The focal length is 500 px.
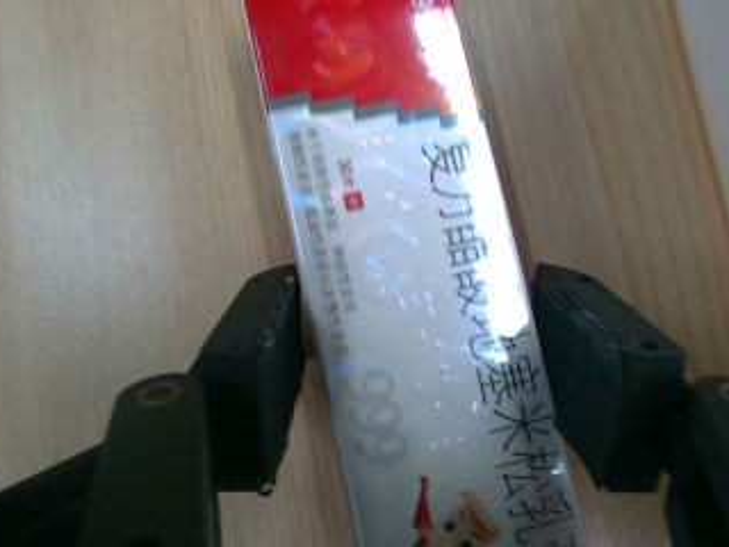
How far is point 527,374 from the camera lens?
0.08 meters

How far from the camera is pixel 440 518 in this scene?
8.0cm

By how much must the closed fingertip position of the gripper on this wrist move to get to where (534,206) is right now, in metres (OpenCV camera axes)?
(0.029, -0.022, 0.004)

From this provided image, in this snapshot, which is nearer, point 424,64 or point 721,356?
point 424,64

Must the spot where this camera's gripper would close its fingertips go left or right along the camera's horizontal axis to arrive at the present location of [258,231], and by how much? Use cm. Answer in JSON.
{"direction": "left", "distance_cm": 3.6}

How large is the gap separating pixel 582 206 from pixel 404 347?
6.3 centimetres

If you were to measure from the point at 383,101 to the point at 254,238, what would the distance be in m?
0.05

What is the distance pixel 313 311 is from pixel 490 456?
3.9 cm

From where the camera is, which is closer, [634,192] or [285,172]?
[285,172]

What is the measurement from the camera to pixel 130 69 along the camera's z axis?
0.386 ft

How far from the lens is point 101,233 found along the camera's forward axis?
0.375 feet

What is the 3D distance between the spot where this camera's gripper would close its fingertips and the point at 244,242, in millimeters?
41

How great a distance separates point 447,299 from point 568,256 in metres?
0.05

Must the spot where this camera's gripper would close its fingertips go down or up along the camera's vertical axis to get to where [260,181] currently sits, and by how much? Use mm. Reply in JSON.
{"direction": "up", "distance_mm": 28}

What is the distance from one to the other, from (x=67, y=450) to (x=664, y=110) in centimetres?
16.0

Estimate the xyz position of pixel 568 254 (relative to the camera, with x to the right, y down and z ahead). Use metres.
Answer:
(0.048, -0.005, 0.115)

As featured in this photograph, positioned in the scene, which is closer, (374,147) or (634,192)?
(374,147)

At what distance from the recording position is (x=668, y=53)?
4.73 inches

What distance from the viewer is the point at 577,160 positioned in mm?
117

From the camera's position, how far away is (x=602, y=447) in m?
0.07

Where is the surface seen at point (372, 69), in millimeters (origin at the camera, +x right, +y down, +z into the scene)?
(1, -34, 83)

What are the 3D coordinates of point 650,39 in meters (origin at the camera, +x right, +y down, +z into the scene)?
(0.071, -0.058, 0.120)

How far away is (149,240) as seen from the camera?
0.11 meters

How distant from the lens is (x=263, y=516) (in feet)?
0.36

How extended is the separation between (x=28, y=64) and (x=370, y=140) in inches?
3.59
